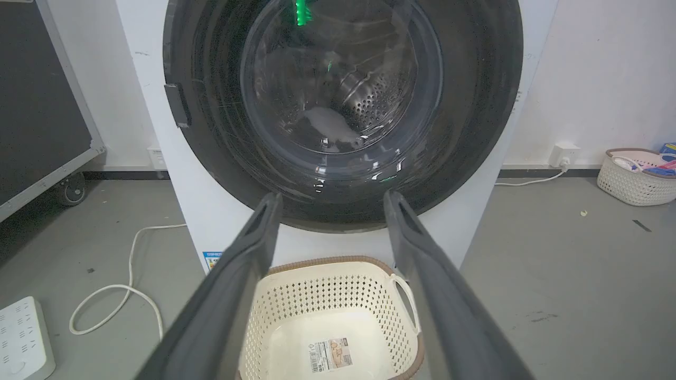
Estimate the distance between the camera and the spot at (x=612, y=121). Answer in millimeters. No need to be exact.

987 mm.

What is the distance between the camera and the door at (x=338, y=95) (millimeters)? No need to be exact.

439 mm.

